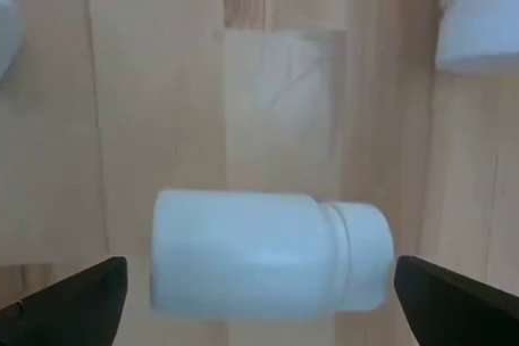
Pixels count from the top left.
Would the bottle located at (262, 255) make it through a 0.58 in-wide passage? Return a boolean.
false
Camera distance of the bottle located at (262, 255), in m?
0.100 m
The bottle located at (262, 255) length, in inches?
2.7 in
